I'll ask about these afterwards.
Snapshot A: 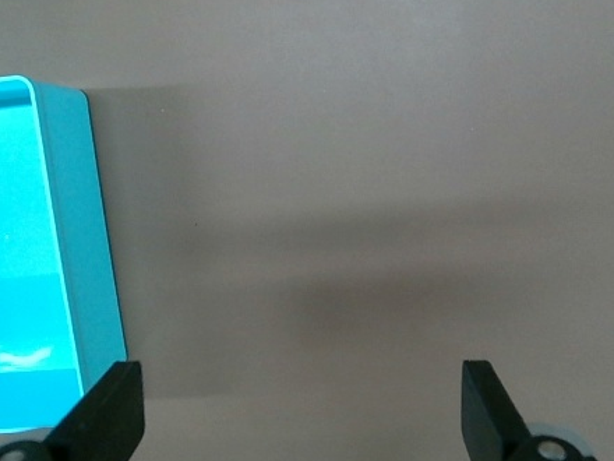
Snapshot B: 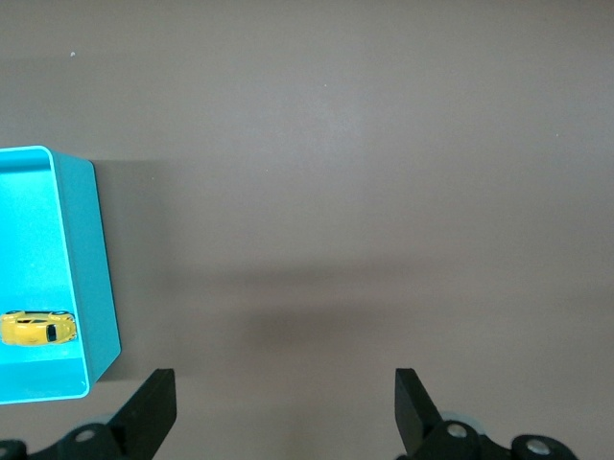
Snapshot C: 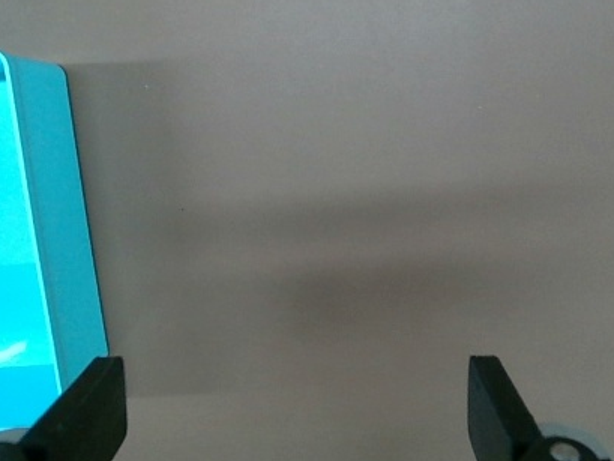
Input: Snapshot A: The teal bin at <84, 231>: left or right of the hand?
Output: left
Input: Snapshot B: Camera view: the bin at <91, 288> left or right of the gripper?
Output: left
